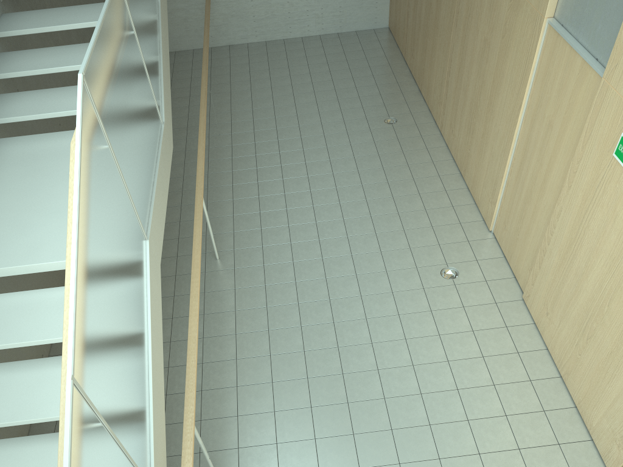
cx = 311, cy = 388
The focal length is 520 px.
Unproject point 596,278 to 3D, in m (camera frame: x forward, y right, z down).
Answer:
(3.82, 2.11, -0.81)

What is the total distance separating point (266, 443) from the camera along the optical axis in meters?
4.32

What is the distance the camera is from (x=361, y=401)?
4.52 meters

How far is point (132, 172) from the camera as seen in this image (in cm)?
327

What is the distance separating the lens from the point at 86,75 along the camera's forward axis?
2.65m

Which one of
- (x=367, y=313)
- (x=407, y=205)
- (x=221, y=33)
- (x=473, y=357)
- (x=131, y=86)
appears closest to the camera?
(x=131, y=86)

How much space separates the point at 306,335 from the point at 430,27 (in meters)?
5.01

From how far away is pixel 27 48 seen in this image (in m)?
5.41

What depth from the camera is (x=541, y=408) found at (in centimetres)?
436

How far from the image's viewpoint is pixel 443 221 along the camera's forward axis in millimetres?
5912

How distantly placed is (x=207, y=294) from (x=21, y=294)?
2.17 metres

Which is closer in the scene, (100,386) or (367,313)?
(100,386)

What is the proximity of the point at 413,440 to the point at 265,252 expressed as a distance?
2829 millimetres

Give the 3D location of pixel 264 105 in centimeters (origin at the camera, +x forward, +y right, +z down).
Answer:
(780, -70, -427)

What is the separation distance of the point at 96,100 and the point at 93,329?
1.34m

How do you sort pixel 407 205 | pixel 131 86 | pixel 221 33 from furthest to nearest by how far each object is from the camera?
pixel 221 33 > pixel 407 205 > pixel 131 86

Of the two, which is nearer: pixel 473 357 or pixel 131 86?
pixel 131 86

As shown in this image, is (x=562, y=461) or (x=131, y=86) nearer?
(x=131, y=86)

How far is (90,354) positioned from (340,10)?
30.7 feet

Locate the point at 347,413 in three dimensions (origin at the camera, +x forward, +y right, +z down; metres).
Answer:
(4.45, 0.31, 0.22)

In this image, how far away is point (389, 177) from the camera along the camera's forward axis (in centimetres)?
649

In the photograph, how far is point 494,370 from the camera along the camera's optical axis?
4.63 metres

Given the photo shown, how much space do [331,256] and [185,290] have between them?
1.62 meters
